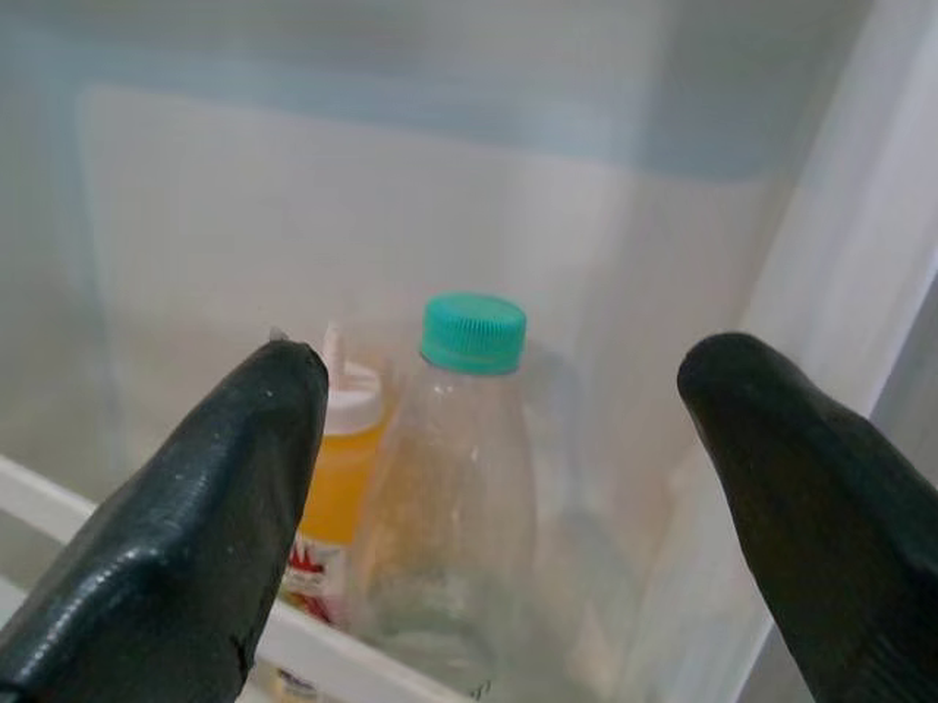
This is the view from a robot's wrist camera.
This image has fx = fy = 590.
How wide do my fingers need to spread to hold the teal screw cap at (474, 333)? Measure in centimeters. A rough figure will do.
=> 3 centimeters
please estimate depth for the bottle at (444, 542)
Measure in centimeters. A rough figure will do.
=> 19 centimeters
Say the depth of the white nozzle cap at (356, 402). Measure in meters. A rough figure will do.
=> 0.19 meters
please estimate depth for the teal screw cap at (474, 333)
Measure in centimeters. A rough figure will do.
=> 16 centimeters
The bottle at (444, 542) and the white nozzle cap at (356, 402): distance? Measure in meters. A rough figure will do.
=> 0.05 meters
